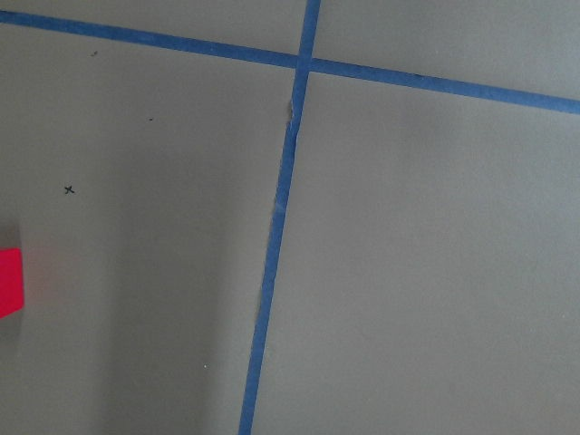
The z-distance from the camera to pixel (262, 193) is 332 mm.
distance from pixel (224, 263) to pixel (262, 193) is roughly 64 mm
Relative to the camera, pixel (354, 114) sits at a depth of 327 mm.
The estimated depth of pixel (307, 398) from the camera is 345 mm.
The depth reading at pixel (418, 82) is 325 mm.
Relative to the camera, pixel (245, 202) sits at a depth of 332 mm.
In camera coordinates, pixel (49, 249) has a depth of 336 mm.
